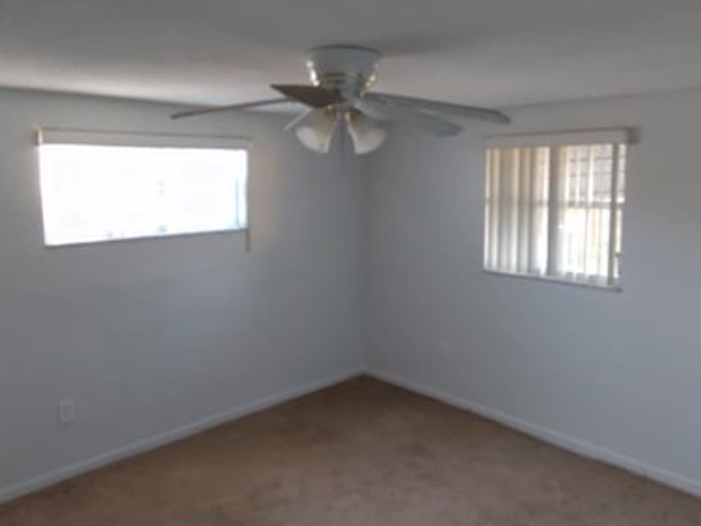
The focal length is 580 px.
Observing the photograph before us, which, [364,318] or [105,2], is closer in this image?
[105,2]

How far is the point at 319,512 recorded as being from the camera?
306 cm

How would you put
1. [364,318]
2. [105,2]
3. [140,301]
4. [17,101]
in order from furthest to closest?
1. [364,318]
2. [140,301]
3. [17,101]
4. [105,2]

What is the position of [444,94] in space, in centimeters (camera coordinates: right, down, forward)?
(52, -93, 313)

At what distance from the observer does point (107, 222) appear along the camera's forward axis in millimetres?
3379

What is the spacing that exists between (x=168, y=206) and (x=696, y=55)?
2.92 metres

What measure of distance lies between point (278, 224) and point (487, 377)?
6.05ft

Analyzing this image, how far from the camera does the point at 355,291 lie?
4849mm

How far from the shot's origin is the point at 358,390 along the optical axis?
184 inches

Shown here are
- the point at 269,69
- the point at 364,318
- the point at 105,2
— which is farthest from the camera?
the point at 364,318

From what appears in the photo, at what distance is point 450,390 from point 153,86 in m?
2.98

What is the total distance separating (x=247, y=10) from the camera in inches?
59.7

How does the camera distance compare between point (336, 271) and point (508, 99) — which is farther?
point (336, 271)

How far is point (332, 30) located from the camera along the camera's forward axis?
1721 millimetres

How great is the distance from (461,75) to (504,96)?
31.8 inches

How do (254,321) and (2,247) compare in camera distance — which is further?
(254,321)

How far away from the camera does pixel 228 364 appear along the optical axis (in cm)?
406

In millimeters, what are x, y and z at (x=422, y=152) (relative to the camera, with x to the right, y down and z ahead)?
(534, -838, 4283)

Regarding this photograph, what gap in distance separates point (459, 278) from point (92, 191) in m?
2.51

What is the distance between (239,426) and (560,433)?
6.94ft

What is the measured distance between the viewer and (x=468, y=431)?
3.96 m

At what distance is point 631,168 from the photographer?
325 cm

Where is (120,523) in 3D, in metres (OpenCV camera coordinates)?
(-1.15, 1.28, 2.95)
